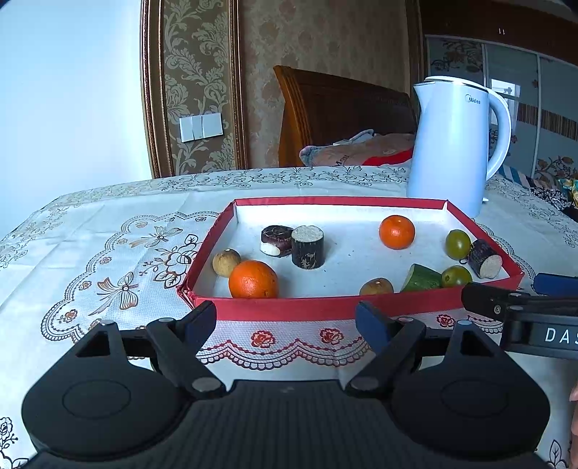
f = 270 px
* **Distance (the point at <300, 201>, the patterned tablecloth seen at <108, 252>):** 0.28 m
* **real distance the pale blue electric kettle seen at <455, 144> to the point at <430, 309>:** 0.30 m
* **the small brown fruit seen at <226, 262> camera depth:** 0.25 m
* **the wooden chair seen at <335, 112> camera depth:** 1.34 m
* **viewer distance to the red-walled tray seen at <285, 308>:** 0.20 m
